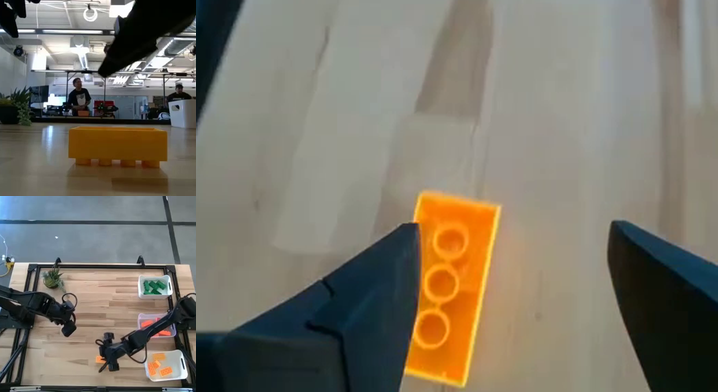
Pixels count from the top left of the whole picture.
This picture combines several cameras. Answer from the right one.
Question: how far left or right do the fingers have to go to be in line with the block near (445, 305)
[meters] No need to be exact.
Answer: left by 0.02 m

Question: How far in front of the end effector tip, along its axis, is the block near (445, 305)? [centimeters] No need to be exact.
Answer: about 4 cm

